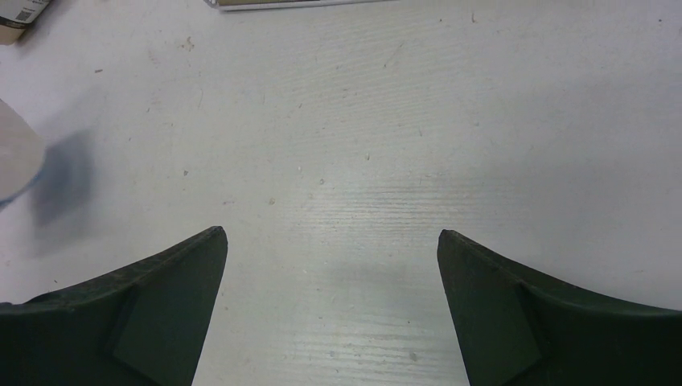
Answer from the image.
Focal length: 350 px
- Please report the distance between the lens and the point at (488, 100).
A: 220 mm B: 421 mm C: 115 mm
- A
- How far is the point at (406, 137) from where the picture was taken?
A: 162 mm B: 236 mm
- B
- How far is the point at (344, 207) from where the picture was taken?
A: 599 mm B: 244 mm C: 940 mm D: 382 mm
- B
